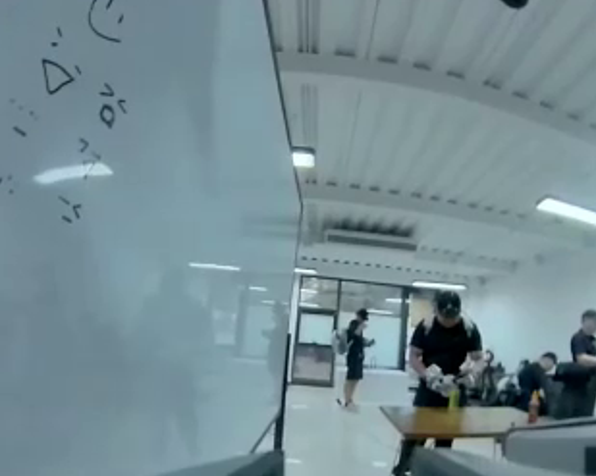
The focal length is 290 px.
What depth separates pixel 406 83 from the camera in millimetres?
1702

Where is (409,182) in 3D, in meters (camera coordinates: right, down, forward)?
(1.079, -0.580, 2.776)

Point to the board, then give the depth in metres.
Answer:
(76, 209), 0.171 metres

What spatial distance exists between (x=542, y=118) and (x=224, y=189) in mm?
2368

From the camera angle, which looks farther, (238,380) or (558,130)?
(558,130)

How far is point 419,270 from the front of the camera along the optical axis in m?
3.204

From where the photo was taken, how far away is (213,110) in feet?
1.173

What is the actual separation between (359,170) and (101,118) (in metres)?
2.751

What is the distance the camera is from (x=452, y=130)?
2128 millimetres

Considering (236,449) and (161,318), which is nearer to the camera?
(161,318)

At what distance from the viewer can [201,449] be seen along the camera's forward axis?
1.071 feet

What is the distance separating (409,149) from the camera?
2.420m

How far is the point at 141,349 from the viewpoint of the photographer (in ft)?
0.770

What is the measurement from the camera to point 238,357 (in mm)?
498

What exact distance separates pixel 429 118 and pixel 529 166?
108.8cm

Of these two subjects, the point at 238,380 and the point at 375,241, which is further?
the point at 375,241

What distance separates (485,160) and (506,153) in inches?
7.76

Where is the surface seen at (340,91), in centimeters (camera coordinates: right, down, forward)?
(28.1, -105.8, 204.9)
